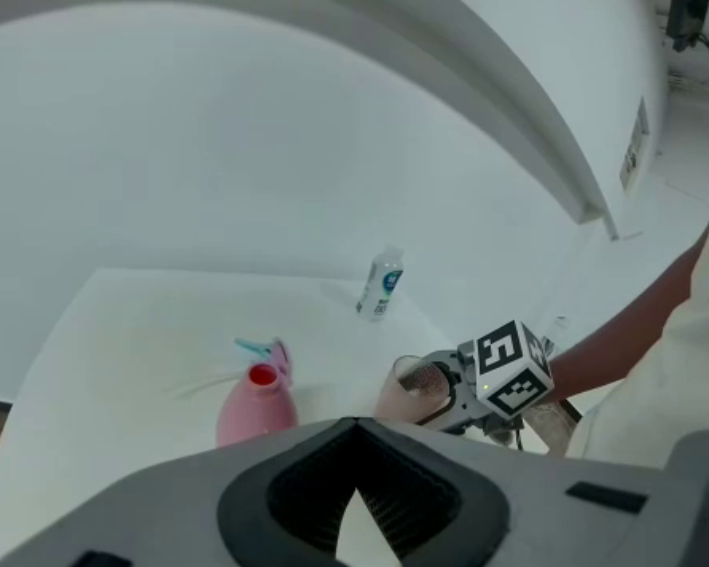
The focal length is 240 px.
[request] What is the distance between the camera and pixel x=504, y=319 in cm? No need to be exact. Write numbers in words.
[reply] one hundred thirty-three centimetres
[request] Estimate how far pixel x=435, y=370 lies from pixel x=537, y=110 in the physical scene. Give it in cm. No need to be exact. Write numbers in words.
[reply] eighty-nine centimetres
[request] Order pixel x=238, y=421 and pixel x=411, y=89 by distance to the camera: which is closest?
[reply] pixel x=238, y=421
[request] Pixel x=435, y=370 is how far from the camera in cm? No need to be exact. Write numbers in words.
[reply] thirty centimetres
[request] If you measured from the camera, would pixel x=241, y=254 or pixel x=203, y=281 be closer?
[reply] pixel x=203, y=281
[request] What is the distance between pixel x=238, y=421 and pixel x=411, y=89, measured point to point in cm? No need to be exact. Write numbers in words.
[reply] seventy-four centimetres
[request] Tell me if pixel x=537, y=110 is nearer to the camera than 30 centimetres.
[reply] no
